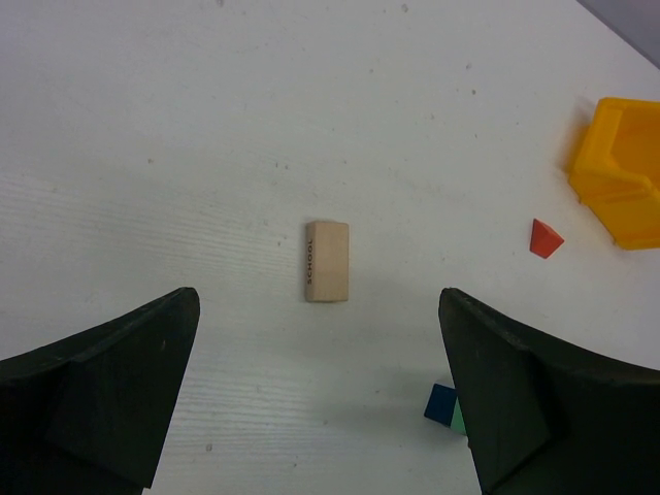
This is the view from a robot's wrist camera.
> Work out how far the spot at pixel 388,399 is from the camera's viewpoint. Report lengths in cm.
about 32.9cm
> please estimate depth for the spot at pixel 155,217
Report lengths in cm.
about 25.5cm
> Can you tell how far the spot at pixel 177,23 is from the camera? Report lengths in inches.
about 10.8in
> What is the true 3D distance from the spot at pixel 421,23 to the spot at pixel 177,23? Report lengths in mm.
about 233mm
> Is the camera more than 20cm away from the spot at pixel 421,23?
yes
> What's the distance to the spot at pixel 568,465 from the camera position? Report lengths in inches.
about 2.8in
